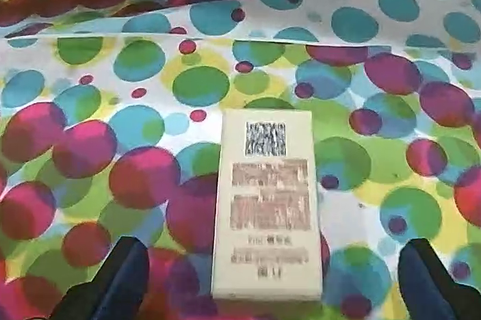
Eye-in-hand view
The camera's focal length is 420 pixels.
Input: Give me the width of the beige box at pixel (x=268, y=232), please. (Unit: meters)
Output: 0.027 meters.
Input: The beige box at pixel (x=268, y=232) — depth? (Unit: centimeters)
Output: 10.8 centimeters.
